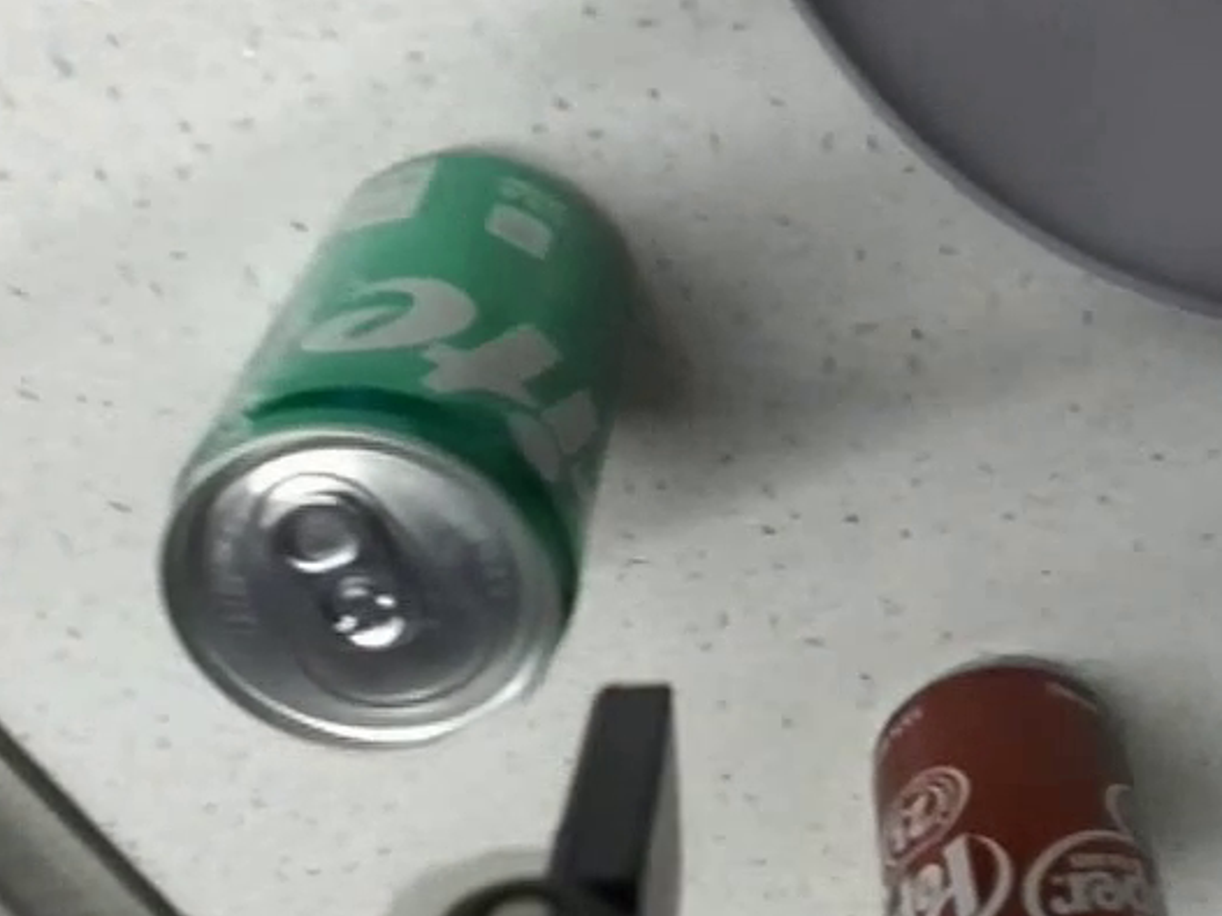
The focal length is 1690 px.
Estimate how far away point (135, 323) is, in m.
0.32
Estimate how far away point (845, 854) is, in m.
0.40
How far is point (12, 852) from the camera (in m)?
0.40
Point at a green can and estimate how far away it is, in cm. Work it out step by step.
Pixel: (432, 339)
Edges: (223, 406), (597, 489)
Size in the image = √((597 - 223)² + (489 - 406)²) = 383 px
True size ≈ 5.2 cm
Distance = focal length × true size / size in the image = 1690 × 5.2 / 383 = 22.9 cm
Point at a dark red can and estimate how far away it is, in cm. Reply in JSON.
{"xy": [1033, 863], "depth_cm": 31.6}
